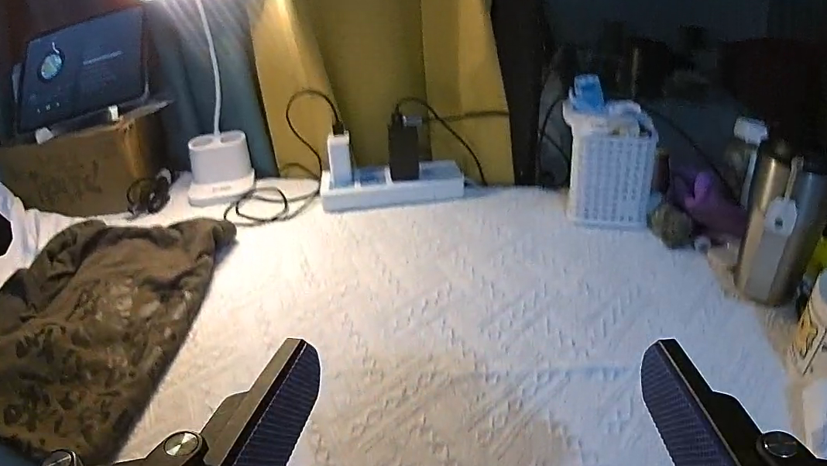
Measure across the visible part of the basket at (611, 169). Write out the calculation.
Real size ≈ 9.2 cm
Edges: (570, 163), (652, 174)
Size in the image = sqrt((652 - 570)^2 + (174 - 163)^2) = 83 px
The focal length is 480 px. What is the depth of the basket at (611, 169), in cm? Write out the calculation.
Distance from the camera = focal length * real size / size in the image = 480 * 9.2 / 83 = 53.2 cm
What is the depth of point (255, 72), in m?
0.584
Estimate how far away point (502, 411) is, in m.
0.321
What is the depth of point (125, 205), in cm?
54.8
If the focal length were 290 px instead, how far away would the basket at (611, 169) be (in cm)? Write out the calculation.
Distance from the camera = focal length * real size / size in the image = 290 * 9.2 / 83 = 32.1 cm
